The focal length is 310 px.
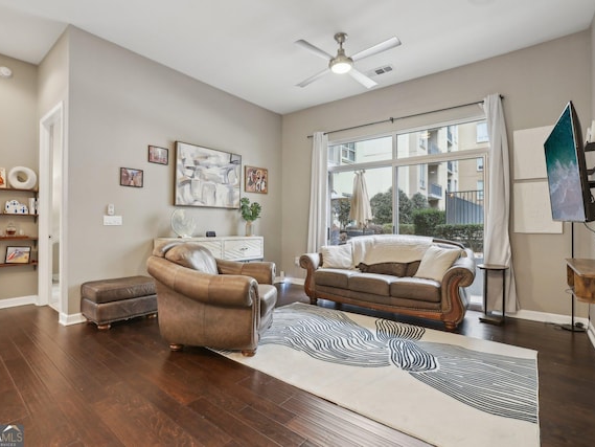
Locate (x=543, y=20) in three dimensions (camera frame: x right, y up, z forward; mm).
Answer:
(2579, 2133, 3343)

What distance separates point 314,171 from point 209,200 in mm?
1927

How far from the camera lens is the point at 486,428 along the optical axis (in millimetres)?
1707

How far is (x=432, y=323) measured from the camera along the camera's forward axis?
3.58 meters

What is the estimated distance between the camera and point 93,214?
356 cm

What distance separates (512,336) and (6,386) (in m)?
4.23

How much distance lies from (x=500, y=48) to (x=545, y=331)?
331cm

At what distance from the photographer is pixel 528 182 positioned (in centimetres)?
380

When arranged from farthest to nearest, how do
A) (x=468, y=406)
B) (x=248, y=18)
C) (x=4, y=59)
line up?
1. (x=4, y=59)
2. (x=248, y=18)
3. (x=468, y=406)

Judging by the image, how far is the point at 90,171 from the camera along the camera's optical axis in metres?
3.54

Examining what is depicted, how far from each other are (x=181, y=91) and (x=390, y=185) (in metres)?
3.48

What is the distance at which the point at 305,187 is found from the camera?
588 cm

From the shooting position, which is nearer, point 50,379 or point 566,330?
point 50,379

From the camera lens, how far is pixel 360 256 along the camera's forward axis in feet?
14.8

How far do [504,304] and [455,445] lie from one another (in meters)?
2.78

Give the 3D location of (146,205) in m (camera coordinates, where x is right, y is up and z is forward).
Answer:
(-1.99, 0.23, 4.09)

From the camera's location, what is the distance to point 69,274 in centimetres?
339

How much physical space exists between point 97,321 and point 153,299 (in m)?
0.59

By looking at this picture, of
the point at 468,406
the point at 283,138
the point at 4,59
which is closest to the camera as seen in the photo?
the point at 468,406

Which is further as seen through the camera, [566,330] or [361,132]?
[361,132]

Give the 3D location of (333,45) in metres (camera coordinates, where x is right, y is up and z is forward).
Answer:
(0.43, 2.17, 3.83)

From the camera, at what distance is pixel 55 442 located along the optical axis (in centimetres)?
154

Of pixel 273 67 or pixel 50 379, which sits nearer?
pixel 50 379
